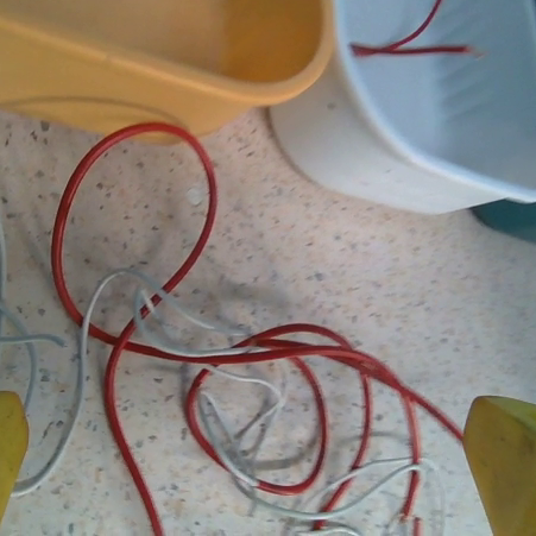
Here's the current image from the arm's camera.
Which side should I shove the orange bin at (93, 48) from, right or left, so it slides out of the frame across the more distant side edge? Left.
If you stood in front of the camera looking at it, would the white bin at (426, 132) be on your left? Yes.
